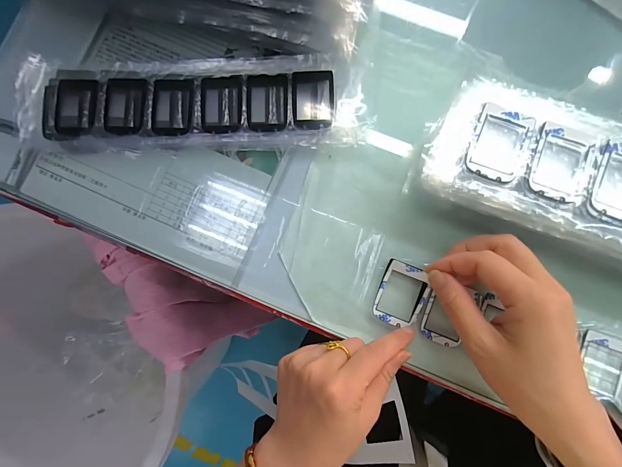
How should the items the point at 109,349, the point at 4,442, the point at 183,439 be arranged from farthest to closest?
the point at 183,439, the point at 109,349, the point at 4,442

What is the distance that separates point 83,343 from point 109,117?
0.792 meters

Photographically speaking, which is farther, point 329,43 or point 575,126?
point 329,43

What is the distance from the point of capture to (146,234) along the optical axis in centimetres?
27.6

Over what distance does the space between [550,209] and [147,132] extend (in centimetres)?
31.9

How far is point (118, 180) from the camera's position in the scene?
0.929 ft

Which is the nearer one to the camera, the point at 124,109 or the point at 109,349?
the point at 124,109

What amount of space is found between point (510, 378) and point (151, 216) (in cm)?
29.3

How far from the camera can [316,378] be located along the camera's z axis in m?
0.208

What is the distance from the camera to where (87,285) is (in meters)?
0.730

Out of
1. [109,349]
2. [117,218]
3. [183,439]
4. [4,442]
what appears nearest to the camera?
[117,218]

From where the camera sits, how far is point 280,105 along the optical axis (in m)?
0.282

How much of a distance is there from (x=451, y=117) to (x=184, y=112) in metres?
0.219

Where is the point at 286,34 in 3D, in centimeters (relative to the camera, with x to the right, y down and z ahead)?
(-2.2, -16.9, 27.9)

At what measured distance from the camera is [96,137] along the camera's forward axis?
0.280 metres

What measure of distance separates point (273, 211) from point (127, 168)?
137 millimetres

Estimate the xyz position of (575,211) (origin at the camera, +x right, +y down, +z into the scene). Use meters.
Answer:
(0.175, -0.014, 0.215)

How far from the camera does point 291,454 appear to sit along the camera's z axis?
21.4 centimetres

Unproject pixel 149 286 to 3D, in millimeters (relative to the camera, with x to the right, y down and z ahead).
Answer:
(-233, 78, 444)

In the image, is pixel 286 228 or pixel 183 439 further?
pixel 183 439

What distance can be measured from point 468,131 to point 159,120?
0.823 feet

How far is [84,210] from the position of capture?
0.279 m

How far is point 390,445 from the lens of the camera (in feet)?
0.827
